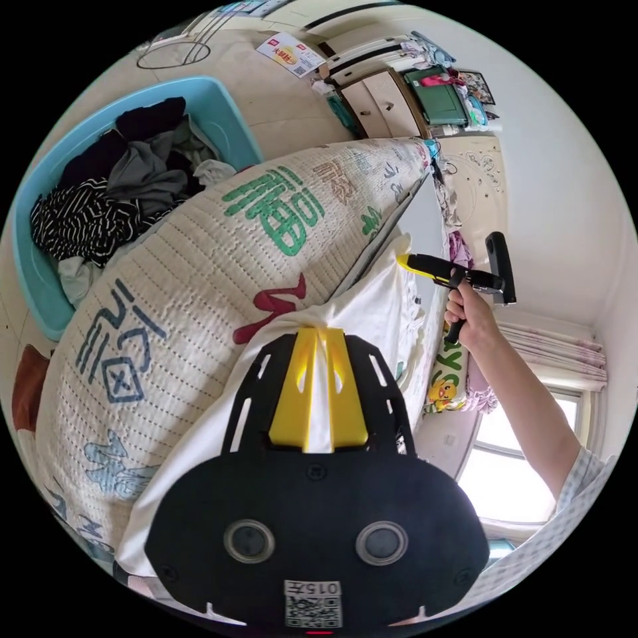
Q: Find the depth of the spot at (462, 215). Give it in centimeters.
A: 121.3 centimeters
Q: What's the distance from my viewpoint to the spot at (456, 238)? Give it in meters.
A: 1.305 meters
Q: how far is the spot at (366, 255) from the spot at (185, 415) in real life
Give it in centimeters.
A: 30.4 centimeters
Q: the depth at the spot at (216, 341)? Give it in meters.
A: 0.132 meters
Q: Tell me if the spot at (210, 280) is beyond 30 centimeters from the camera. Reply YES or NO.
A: NO
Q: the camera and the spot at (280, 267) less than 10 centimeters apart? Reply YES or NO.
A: NO
